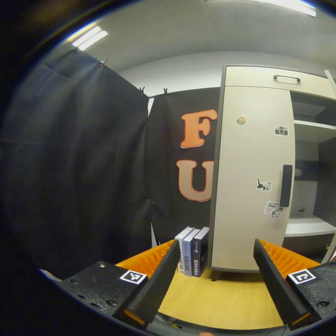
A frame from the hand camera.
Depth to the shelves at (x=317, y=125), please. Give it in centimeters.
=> 29.9 centimeters.
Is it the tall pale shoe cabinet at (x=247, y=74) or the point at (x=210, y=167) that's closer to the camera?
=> The tall pale shoe cabinet at (x=247, y=74).
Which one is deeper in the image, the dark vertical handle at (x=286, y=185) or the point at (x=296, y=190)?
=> The point at (x=296, y=190).
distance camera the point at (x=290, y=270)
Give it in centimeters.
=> 5.2 centimeters.
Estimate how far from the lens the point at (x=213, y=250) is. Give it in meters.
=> 0.458 meters.
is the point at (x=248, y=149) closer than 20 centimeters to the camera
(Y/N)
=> N.
